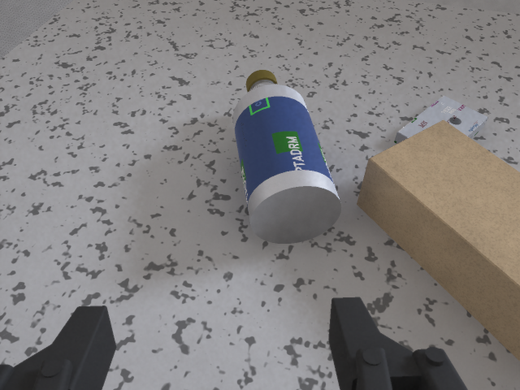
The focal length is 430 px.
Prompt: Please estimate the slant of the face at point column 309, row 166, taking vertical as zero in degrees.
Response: 70

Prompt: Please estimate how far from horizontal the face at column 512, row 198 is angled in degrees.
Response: 0

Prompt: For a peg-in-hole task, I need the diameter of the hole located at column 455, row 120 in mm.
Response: 11

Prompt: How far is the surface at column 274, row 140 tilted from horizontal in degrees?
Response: 15

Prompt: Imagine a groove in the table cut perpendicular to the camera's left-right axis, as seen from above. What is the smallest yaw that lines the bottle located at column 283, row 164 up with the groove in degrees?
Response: 8

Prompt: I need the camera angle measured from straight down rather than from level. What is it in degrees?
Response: 41

